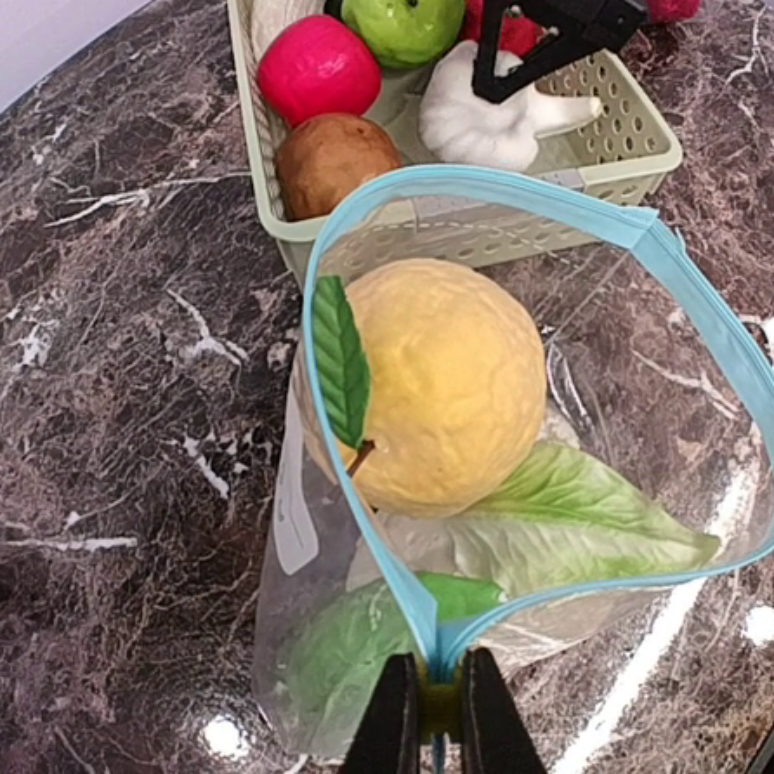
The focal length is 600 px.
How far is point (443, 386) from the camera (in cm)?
14.6
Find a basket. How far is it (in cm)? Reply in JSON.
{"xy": [630, 124], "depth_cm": 29.9}
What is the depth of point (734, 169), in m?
0.38
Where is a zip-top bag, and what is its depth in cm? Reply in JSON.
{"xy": [486, 179], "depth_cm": 16.0}
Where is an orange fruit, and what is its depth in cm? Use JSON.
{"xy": [452, 384], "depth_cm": 14.6}
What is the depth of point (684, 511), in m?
0.28
